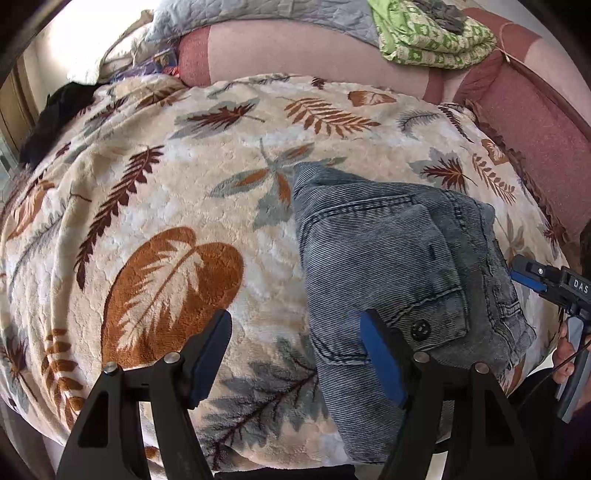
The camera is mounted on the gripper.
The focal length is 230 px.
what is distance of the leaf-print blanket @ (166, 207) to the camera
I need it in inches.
8.1
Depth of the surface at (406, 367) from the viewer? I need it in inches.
2.7
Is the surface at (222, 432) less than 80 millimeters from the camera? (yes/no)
No
